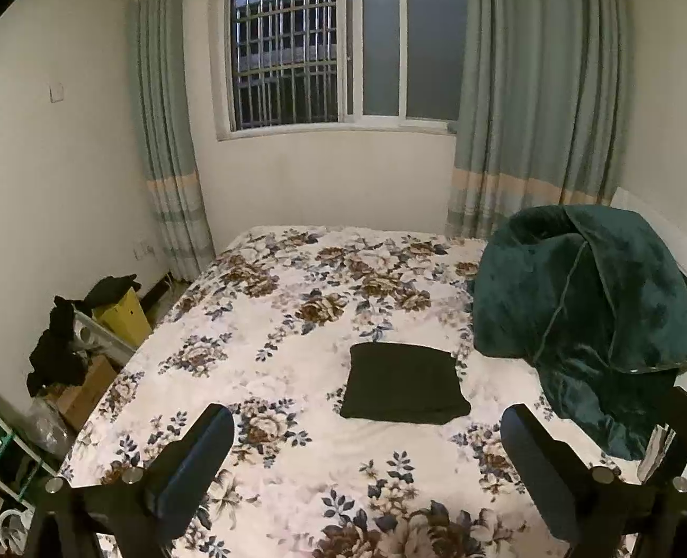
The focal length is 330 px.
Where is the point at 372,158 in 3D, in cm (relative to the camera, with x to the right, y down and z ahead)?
(14.5, -64.8, 166.1)

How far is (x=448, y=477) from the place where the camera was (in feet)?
1.971

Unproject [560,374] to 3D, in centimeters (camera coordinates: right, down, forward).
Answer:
(61.6, 26.1, 74.8)

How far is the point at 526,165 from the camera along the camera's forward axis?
1.374m

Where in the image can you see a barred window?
(311, 52)

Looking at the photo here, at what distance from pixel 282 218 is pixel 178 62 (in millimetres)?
1264

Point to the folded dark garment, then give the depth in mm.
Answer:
[404, 390], 808 mm

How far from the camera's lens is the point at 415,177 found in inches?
64.78

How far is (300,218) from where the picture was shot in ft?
6.361

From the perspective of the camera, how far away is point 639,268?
27.55 inches

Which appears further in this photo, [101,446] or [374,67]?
[374,67]

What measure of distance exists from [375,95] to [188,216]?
1374mm

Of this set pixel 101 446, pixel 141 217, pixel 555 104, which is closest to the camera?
pixel 101 446

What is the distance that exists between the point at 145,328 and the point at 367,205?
4.839 ft

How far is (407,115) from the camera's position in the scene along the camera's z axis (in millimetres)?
1588

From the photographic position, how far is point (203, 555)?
43.5cm

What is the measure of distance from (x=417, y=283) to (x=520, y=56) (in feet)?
4.079

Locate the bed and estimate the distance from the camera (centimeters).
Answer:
(268, 459), 65.0 centimeters

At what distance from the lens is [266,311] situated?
1.120 metres
